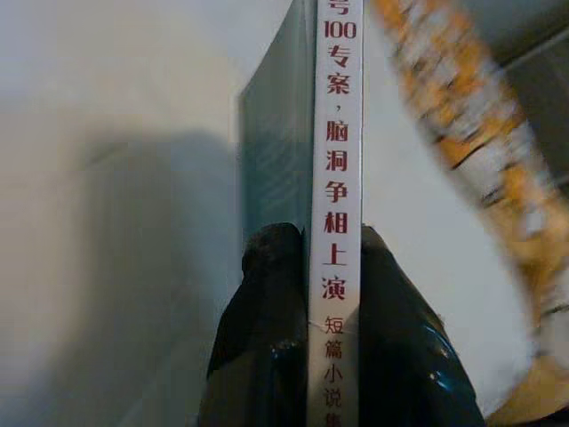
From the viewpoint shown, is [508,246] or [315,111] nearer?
[315,111]

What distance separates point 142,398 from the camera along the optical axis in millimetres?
149

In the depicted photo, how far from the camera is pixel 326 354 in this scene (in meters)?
0.062

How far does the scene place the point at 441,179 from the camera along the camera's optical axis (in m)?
0.512

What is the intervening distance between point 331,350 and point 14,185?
149 millimetres

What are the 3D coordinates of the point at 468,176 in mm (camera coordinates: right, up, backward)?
(287, 64, -570)

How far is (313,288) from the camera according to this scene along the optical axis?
6.3 centimetres

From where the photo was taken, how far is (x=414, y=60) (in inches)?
23.62

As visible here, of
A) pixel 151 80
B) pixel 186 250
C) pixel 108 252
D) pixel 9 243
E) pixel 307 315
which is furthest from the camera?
pixel 151 80

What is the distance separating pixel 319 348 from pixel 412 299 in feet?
0.060

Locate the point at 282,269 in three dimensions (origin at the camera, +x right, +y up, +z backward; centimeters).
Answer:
(-0.1, -1.0, -7.1)

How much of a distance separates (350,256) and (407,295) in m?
0.012

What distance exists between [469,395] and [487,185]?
594 mm

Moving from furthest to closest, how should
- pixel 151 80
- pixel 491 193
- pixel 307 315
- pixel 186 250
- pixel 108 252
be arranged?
pixel 491 193, pixel 151 80, pixel 186 250, pixel 108 252, pixel 307 315

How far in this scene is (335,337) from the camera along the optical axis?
62mm

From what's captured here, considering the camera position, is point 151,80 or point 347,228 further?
point 151,80

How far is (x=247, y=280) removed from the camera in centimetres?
7.1

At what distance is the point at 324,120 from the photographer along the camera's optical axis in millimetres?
71

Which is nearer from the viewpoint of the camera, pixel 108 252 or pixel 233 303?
pixel 233 303

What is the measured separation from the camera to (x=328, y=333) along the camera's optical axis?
0.062 meters

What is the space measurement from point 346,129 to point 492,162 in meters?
0.575

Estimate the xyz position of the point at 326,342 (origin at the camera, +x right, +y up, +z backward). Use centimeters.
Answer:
(0.7, -2.1, -6.2)
